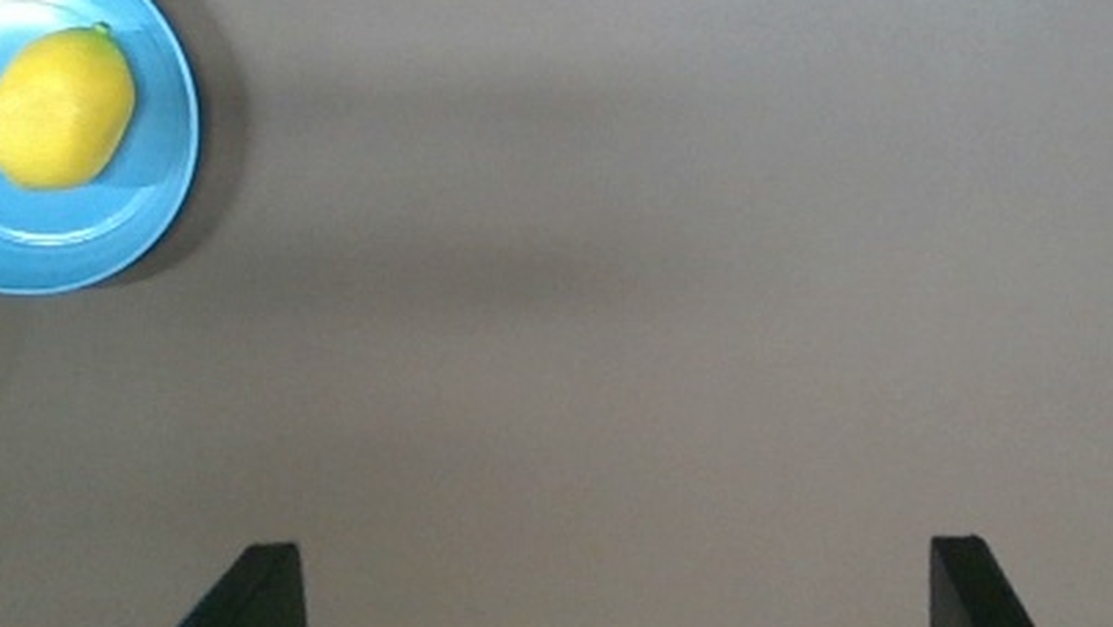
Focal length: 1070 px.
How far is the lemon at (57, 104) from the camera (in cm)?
54.5
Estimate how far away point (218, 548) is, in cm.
63.5
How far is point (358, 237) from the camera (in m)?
0.603
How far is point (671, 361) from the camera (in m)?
0.619
